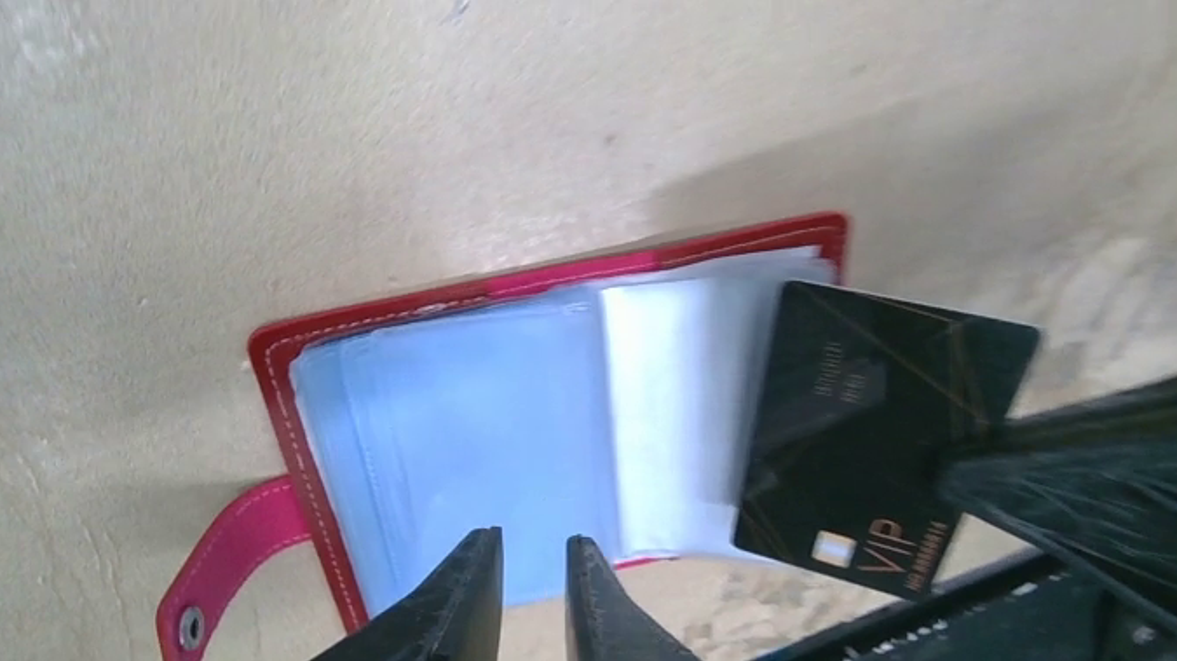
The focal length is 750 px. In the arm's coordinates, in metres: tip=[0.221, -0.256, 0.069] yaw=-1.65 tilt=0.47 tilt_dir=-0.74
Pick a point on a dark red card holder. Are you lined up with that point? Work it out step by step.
Dark red card holder: at (276, 517)
Where the gripper would land: (478, 424)
Error right in the picture ≈ -0.053 m
Error up in the picture ≈ -0.022 m
Picture right, in the arm's axes = (cos(yaw), sin(yaw)) = (cos(-1.65), sin(-1.65)) = (-0.079, -0.997)
Picture up, in the arm's axes = (-sin(yaw), cos(yaw)) = (0.997, -0.079)
Move = error right × picture right + error up × picture up = -0.053 × (-0.079, -0.997) + (-0.022) × (0.997, -0.079) = (-0.018, 0.055) m
Goal = tip + move = (0.221, -0.256) + (-0.018, 0.055) = (0.203, -0.201) m
Distance to move = √((-0.018)² + 0.055²) = 0.058 m
Lined up (within 0.02 m)? 0.058 ≥ 0.02, so no
